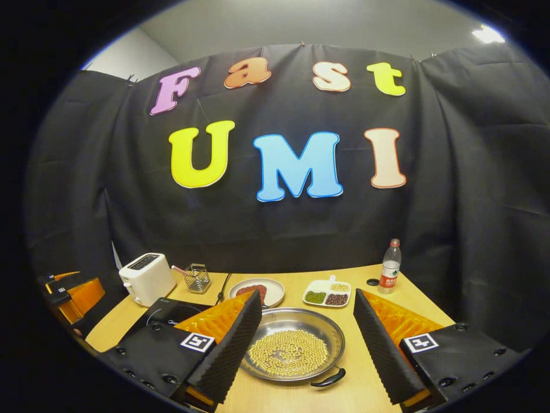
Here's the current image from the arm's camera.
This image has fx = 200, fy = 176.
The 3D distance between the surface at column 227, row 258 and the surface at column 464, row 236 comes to 109 centimetres.
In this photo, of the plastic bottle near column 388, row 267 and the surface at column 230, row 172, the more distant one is the surface at column 230, row 172.
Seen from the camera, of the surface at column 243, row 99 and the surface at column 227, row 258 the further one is the surface at column 227, row 258.
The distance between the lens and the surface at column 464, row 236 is 53 centimetres.
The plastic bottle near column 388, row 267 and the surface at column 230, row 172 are 73 centimetres apart.
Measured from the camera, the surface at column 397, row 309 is 9 centimetres away.
